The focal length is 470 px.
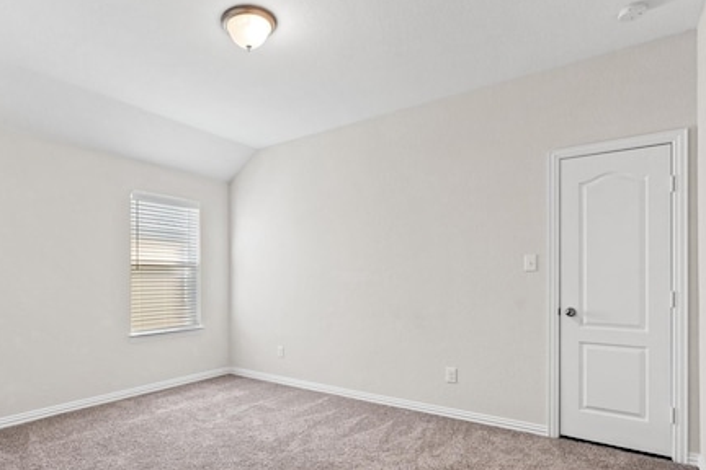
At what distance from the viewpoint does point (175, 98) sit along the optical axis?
3.78 m

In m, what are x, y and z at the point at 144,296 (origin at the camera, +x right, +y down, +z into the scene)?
(-2.08, 0.61, 4.43)

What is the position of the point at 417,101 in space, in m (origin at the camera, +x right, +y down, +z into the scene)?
(0.51, -1.10, 4.16)

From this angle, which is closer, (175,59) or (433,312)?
(175,59)

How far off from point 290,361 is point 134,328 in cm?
160

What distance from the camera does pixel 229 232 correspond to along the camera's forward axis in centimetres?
541

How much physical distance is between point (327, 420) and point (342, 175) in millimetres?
2257

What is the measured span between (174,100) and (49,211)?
1.39 meters

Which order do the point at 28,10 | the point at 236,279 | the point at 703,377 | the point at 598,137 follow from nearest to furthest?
the point at 28,10 < the point at 703,377 < the point at 598,137 < the point at 236,279

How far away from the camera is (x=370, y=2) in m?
2.71

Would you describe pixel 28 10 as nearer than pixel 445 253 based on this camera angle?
Yes

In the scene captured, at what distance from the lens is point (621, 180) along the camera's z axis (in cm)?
342

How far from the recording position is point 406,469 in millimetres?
2813

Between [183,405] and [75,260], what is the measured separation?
1595 mm

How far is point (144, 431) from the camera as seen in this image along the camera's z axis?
3.24 metres

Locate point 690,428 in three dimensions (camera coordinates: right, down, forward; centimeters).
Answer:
(201, 119, 307)

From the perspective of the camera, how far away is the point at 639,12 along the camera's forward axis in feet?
9.75

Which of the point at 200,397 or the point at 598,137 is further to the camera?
the point at 200,397

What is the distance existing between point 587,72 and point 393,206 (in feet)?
5.48

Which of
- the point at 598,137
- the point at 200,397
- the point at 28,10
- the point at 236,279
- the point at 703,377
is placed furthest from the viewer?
the point at 236,279

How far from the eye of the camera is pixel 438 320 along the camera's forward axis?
13.1 ft

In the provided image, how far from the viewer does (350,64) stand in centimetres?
343

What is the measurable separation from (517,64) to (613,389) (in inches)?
91.0
